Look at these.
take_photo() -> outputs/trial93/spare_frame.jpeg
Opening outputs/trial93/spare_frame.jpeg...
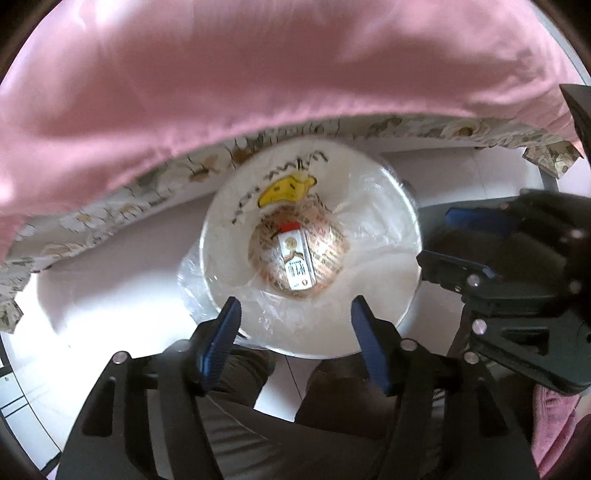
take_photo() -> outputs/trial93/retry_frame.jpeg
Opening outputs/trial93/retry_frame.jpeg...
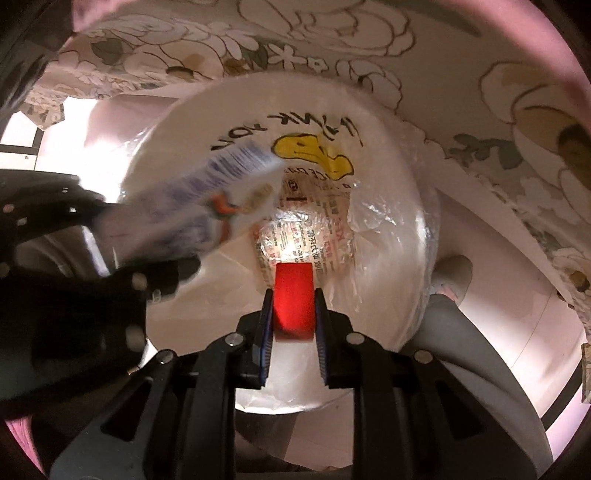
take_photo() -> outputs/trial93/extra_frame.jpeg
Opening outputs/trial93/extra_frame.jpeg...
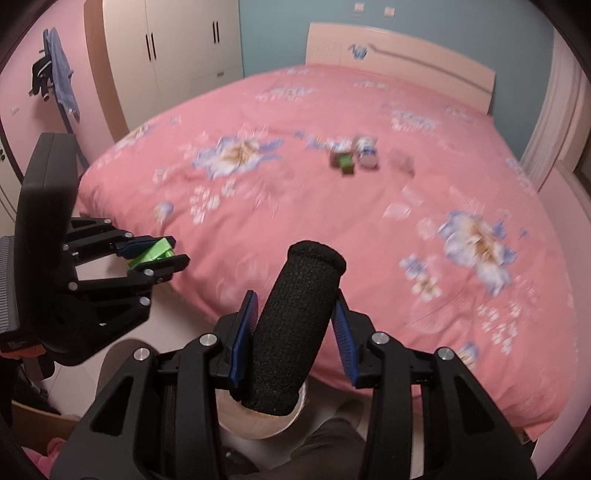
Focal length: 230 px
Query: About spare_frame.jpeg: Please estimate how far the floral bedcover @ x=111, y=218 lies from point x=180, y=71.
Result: 21.2 cm.
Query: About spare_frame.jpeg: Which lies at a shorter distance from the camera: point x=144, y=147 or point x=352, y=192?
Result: Point x=144, y=147.
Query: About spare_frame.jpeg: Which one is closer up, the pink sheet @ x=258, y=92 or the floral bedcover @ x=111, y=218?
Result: The pink sheet.
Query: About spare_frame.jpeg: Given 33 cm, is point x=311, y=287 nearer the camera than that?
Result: No.
